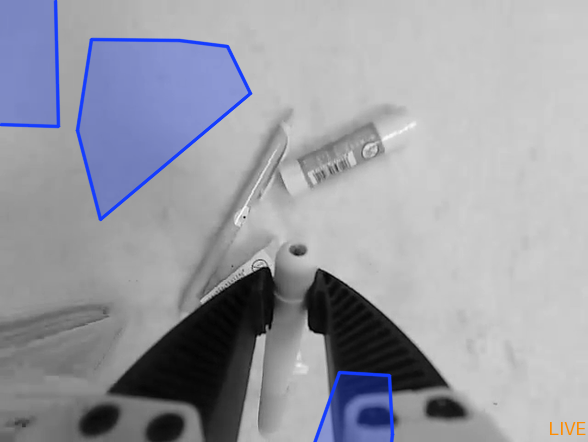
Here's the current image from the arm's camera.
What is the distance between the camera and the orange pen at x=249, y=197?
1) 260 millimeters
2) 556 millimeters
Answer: 1
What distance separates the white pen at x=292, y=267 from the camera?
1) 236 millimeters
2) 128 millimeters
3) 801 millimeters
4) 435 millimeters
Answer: 2
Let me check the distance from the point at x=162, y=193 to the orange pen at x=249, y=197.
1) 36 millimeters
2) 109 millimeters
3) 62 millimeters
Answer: 3
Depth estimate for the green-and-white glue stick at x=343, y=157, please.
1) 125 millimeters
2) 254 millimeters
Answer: 2
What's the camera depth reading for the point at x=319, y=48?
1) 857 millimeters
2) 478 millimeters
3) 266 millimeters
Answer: 3
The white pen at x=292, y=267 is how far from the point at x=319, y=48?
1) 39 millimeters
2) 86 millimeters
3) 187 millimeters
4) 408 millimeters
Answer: 3
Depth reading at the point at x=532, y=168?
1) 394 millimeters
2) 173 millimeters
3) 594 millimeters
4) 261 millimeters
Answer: 4
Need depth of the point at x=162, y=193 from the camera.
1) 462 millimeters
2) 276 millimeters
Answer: 2
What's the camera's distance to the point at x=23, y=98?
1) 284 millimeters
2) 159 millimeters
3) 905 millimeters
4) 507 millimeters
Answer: 1
